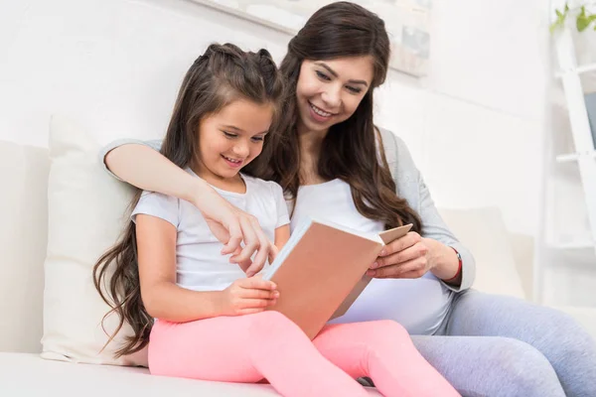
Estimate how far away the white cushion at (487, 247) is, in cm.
199.8
